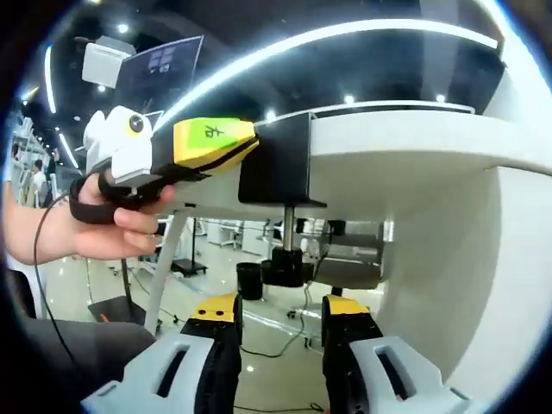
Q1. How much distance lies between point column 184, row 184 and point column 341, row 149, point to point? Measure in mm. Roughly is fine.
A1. 125 mm

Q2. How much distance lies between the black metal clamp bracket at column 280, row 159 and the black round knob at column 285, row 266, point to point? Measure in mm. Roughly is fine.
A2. 65 mm

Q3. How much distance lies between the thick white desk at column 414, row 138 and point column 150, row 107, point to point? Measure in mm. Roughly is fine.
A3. 1135 mm

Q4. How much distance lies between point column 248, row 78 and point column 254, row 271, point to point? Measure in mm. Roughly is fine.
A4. 2850 mm

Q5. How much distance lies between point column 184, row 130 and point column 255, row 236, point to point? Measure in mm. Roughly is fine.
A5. 2816 mm

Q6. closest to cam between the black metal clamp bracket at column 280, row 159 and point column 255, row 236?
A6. The black metal clamp bracket at column 280, row 159

